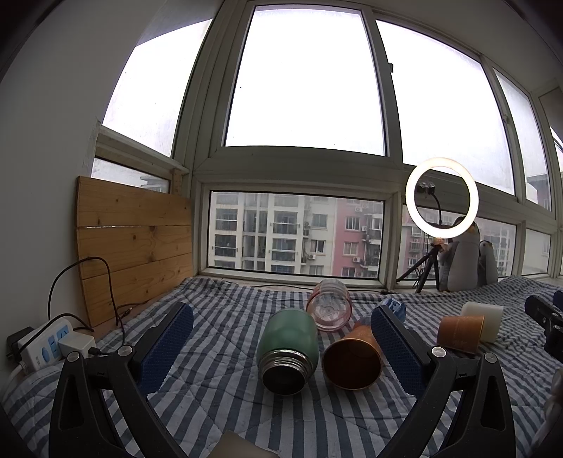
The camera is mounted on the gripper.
Is the surface at [146, 253] nearer to the point the photo was taken from than the surface at [195, 126]?
[a] Yes
[b] No
Answer: [a] Yes
From where this photo was taken, how far away is the surface at [402, 110]?
[a] 25.7 inches
[b] 39.4 inches
[c] 16.8 inches
[d] 60.3 inches
Answer: [a] 25.7 inches
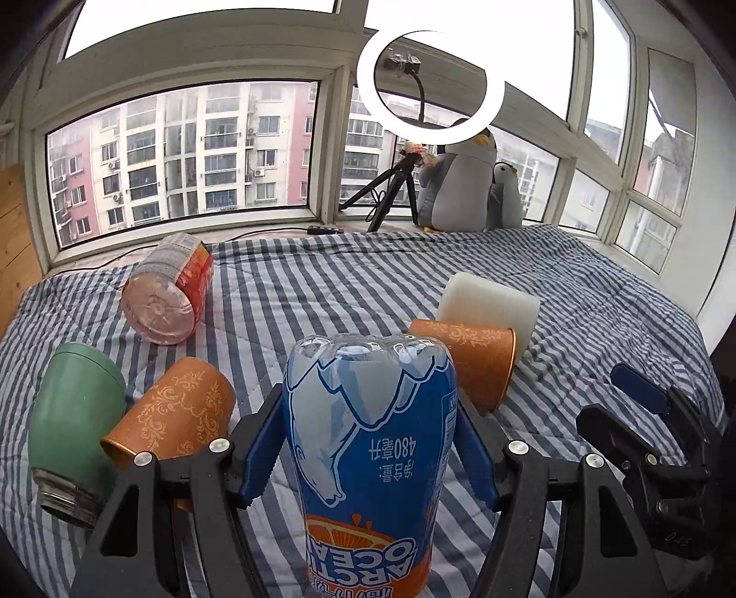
Is the surface at [244, 217] nearer to the point the photo was taken from than the surface at [577, 181]?
[a] No
[b] Yes
Answer: [b] Yes
From where this photo was taken, how far away is the surface at [301, 332]?
[a] 20.3 inches
[b] 5.5 inches
[c] 10.6 inches
Answer: [c] 10.6 inches
